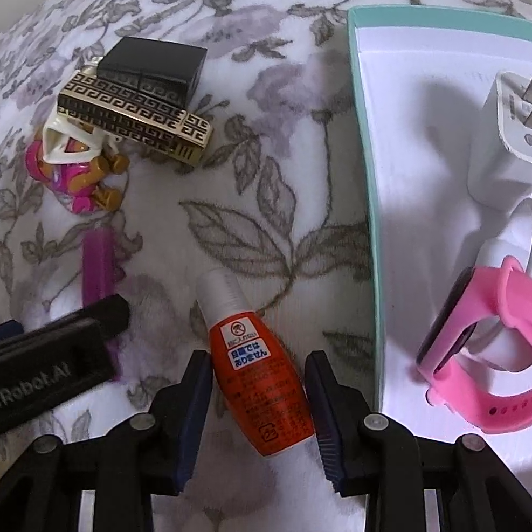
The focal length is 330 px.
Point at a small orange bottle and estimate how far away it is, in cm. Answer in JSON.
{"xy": [260, 382], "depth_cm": 10.6}
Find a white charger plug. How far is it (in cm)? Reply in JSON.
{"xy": [514, 142], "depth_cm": 7.5}
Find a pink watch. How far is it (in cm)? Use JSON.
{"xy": [505, 292], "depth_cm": 6.0}
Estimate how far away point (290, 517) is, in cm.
11.5
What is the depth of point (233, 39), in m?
0.170
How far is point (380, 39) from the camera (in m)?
0.130
